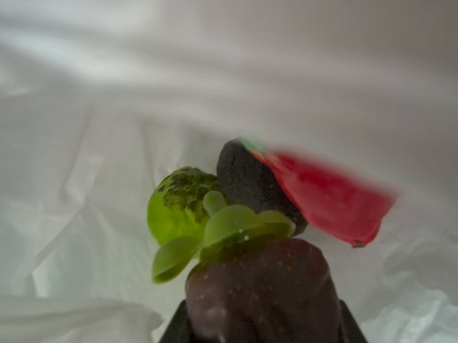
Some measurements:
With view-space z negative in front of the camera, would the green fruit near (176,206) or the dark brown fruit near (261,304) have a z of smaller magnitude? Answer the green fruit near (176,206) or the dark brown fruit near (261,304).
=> the dark brown fruit
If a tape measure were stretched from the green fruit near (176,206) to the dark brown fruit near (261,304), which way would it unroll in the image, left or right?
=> right
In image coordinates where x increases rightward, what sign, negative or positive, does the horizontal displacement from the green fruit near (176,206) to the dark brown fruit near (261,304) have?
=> positive
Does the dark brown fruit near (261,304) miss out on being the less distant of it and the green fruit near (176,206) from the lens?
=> no
